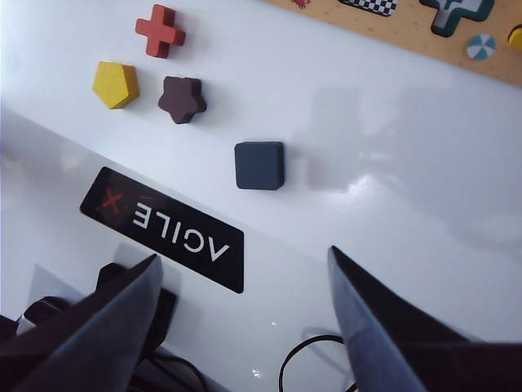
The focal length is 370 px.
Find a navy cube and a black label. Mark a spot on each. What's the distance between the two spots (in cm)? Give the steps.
Navy cube: at (259, 159), depth ≈ 24.7 cm
Black label: at (182, 233), depth ≈ 34.8 cm
Gap in the image plane ≈ 9.5 cm
Depth gap = 34.8 − 24.7 = 10.1 cm
Straight-line distance = √(gap in the image plane² + depth gap²) = √(9.5² + 10.1²) = 13.9 cm
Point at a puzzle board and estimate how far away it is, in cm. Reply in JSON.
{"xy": [406, 24], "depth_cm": 21.2}
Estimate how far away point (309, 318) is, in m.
0.328
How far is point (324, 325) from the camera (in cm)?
32.5
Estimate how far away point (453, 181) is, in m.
0.231
